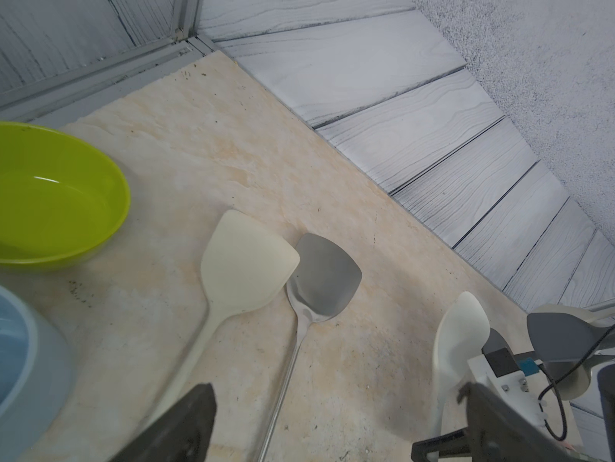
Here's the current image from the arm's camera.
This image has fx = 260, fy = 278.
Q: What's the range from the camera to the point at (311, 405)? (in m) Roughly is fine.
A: About 0.27 m.
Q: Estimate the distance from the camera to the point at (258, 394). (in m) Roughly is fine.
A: About 0.25 m.
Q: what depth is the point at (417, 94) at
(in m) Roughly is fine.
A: About 0.46 m.
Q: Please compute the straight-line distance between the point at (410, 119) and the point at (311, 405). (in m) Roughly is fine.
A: About 0.48 m.
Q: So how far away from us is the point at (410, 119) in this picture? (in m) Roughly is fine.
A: About 0.49 m.
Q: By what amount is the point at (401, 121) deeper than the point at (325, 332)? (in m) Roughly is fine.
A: About 0.17 m.
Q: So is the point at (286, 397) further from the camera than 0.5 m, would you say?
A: No.
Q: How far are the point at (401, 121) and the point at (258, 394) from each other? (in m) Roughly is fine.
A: About 0.48 m.
